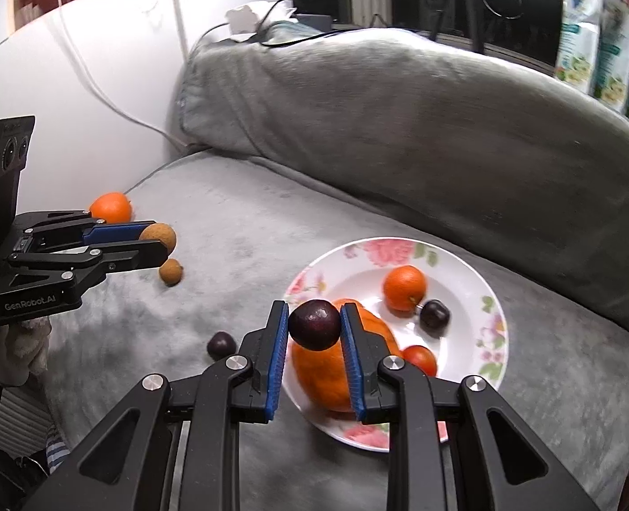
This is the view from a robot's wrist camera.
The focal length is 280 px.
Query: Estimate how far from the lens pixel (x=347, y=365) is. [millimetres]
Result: 92 millimetres
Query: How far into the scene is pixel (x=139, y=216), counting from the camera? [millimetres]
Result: 356 millimetres
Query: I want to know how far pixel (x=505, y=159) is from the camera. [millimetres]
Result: 187 millimetres
